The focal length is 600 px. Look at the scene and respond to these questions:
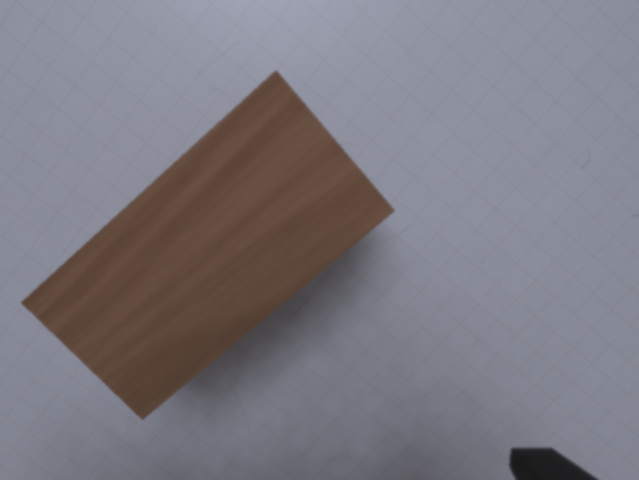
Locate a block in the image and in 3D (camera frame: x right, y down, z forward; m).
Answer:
[210, 248], at (-0.026, 0.002, 0.142)

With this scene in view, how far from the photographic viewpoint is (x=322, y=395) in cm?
22.4

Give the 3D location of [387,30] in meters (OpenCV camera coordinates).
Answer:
(0.022, -0.068, 0.194)

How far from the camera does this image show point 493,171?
0.207 m

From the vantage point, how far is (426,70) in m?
0.198

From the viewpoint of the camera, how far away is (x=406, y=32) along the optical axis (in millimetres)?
195

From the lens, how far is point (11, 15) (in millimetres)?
188

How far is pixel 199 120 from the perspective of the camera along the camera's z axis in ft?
0.651

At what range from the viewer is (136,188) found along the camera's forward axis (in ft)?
0.665

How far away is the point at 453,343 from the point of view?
0.221 meters

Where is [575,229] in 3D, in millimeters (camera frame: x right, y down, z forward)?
(89, -4, 213)
